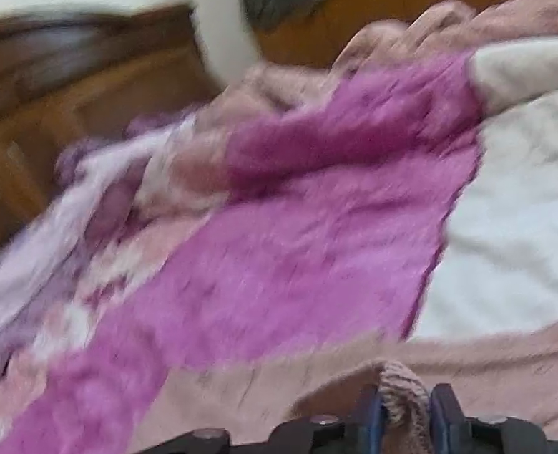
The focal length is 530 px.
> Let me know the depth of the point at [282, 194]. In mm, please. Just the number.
778
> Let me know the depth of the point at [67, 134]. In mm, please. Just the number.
1452
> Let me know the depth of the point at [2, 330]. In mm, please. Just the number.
698
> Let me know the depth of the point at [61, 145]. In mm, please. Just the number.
1424
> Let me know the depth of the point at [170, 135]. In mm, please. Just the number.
1374
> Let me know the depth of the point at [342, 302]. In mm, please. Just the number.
465
